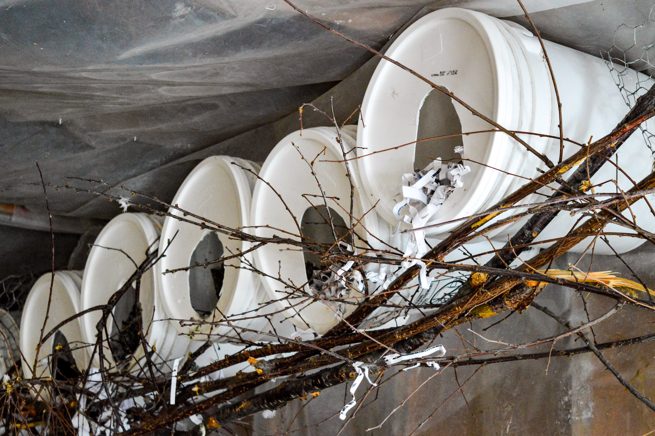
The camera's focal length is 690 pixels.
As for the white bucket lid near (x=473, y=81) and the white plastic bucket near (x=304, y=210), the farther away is the white plastic bucket.
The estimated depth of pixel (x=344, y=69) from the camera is 1.15 m.
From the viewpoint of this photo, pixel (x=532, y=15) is 0.93 m away.
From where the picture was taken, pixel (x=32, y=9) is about 0.94 m away.
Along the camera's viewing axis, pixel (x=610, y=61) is 0.93 m out.
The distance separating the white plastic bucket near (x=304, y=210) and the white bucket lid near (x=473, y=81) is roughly 0.35 m.
